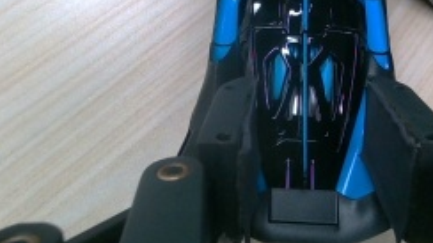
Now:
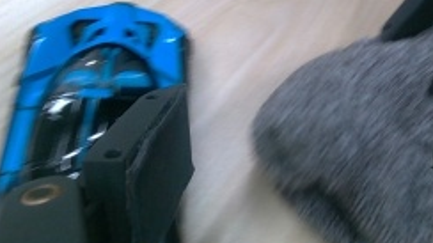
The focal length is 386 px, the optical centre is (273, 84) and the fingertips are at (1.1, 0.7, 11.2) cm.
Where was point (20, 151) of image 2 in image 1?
[233, 24]
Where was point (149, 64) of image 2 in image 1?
out of view
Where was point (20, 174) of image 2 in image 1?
[238, 41]
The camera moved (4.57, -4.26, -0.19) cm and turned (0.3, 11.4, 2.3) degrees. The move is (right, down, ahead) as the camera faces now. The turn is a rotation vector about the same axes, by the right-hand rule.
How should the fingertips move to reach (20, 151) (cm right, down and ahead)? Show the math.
In image 1: (233, 24)
Lens distortion: small
With the camera's turn undone = (233, 24) rotated by (-0.3, -11.4, -2.3) degrees = (150, 27)
Shift in x = 150 - 20 = 130 px
Pixels from centre = 150 - 273 = -123 px
Depth = (focal length × move right - pixels from centre × move ahead) / shift = (386 × 4.57 - (-123) × (-0.19)) / 130 = (1764.02 - 23.37) / 130 = 1740.65 / 130 = 13.4 cm
Right of the camera = (x - centre x) × depth / focal length = (20 - 273) × 13.4 / 386 = -8.8 cm
Down from the camera = (y - centre y) × depth / focal length = (151 - 84) × 13.4 / 386 = 2.3 cm
Offset = (right, down, depth) - fingertips = (-8.8, 2.3, 13.4) - (1.1, 0.7, 11.2) = (-9.9, 1.6, 2.2) cm
Between the fingers? no
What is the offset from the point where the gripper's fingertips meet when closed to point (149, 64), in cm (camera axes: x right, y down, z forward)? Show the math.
In image 1: out of view, so can't triangulate
Estimated depth ≈ 16.1 cm
Right of the camera = (x - centre x) × depth / focal length = (149 - 273) × 16.1 / 386 = -5.2 cm
Down from the camera = (y - centre y) × depth / focal length = (64 - 84) × 16.1 / 386 = -0.8 cm
Offset = (right, down, depth) - fingertips = (-5.2, -0.8, 16.1) - (1.1, 0.7, 11.2) = (-6.3, -1.5, 4.9) cm
Between the fingers? no
